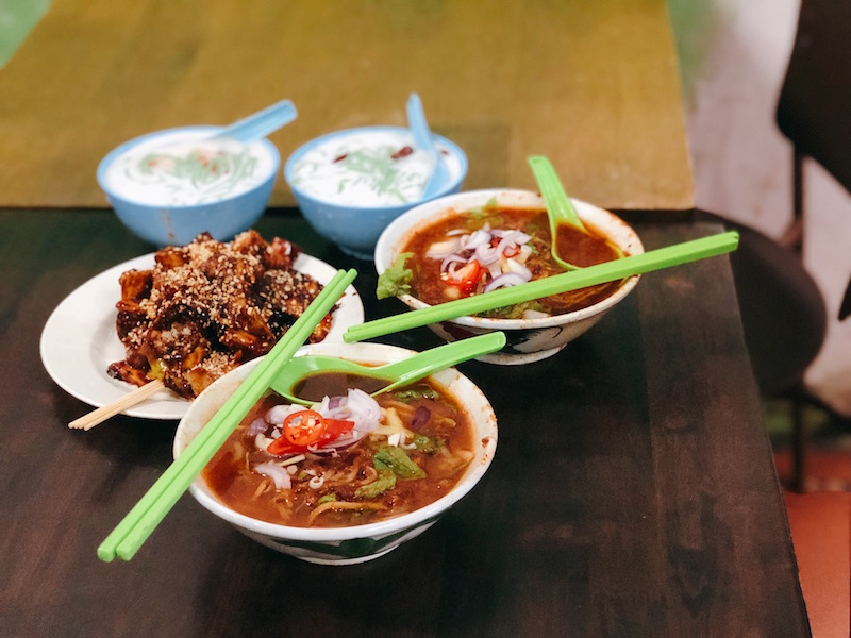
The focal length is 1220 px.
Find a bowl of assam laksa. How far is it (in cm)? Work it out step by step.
Position in the image: (343, 458)
Endpoints: (189, 487), (496, 436)
Size in pixels = √((496 - 189)² + (487 - 436)²) = 311 px
True size ≈ 15.8 cm
Depth = focal length · true size / size in pixels = 1220 · 15.8 / 311 = 62.0 cm
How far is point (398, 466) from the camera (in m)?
0.621
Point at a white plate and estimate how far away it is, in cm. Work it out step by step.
Position in the image: (101, 342)
Endpoints: (44, 355), (360, 298)
Size in pixels = √((360 - 44)² + (355 - 298)²) = 321 px
True size ≈ 19.7 cm
Depth = focal length · true size / size in pixels = 1220 · 19.7 / 321 = 74.9 cm
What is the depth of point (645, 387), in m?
0.739
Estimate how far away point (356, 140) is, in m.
0.923
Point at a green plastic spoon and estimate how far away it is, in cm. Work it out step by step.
Position in the image: (386, 370)
Endpoints: (269, 385), (503, 345)
Size in pixels = √((503 - 269)² + (385 - 345)²) = 237 px
True size ≈ 12.9 cm
Depth = focal length · true size / size in pixels = 1220 · 12.9 / 237 = 66.4 cm
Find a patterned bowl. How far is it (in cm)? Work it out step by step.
Position in the image: (352, 535)
Endpoints: (189, 487), (496, 446)
Size in pixels = √((496 - 189)² + (487 - 446)²) = 310 px
True size ≈ 14.9 cm
Depth = focal length · true size / size in pixels = 1220 · 14.9 / 310 = 58.6 cm
